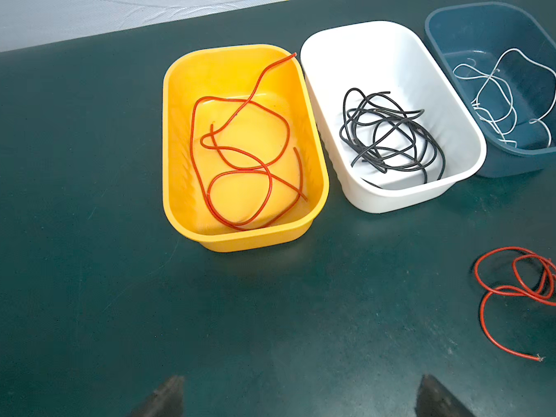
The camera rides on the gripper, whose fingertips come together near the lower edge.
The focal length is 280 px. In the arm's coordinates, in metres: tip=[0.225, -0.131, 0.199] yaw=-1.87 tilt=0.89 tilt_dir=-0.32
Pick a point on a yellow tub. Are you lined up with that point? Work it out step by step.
Yellow tub: pixel (219, 72)
Spot straight below the gripper: (289, 378)
Gap right in the picture ≈ -0.094 m
Gap up in the picture ≈ 0.342 m
Picture right, in the arm's axes = (cos(yaw), sin(yaw)) = (cos(-1.87), sin(-1.87)) = (-0.295, -0.956)
Picture up, in the arm's axes = (-sin(yaw), cos(yaw)) = (0.956, -0.295)
Move = gap right × picture right + gap up × picture up = -0.094 × (-0.295, -0.956) + 0.342 × (0.956, -0.295) = (0.355, -0.011) m
New position = tip + move = (0.225, -0.131) + (0.355, -0.011) = (0.580, -0.142) m
Length of the move = √(0.355² + (-0.011)²) = 0.355 m
Lined up (within 0.02 m)? 0.355 ≥ 0.02, so no
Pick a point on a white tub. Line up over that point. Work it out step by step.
White tub: pixel (375, 57)
Spot straight below the gripper: (289, 378)
Gap right in the picture ≈ 0.123 m
Gap up in the picture ≈ 0.397 m
Picture right, in the arm's axes = (cos(yaw), sin(yaw)) = (cos(-1.87), sin(-1.87)) = (-0.295, -0.956)
Picture up, in the arm's axes = (-sin(yaw), cos(yaw)) = (0.956, -0.295)
Move = gap right × picture right + gap up × picture up = 0.123 × (-0.295, -0.956) + 0.397 × (0.956, -0.295) = (0.343, -0.235) m
New position = tip + move = (0.225, -0.131) + (0.343, -0.235) = (0.568, -0.366) m
Length of the move = √(0.343² + (-0.235)²) = 0.416 m
Lined up before the move (within 0.02 m)? 0.416 ≥ 0.02, so no
